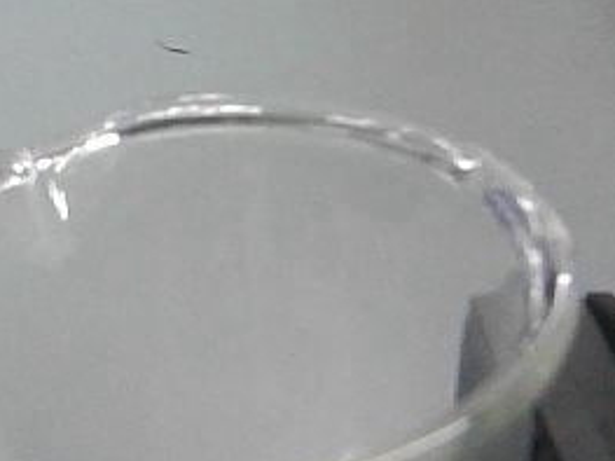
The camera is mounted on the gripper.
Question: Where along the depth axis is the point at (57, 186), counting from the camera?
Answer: about 12.7 cm

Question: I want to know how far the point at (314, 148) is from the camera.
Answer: about 13.0 cm

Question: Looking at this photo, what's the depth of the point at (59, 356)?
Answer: about 13.8 cm

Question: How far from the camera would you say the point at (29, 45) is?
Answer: about 217.1 cm

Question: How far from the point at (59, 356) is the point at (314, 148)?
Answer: about 3.9 cm

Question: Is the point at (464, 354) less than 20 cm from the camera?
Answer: yes

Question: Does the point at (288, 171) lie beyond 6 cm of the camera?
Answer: yes

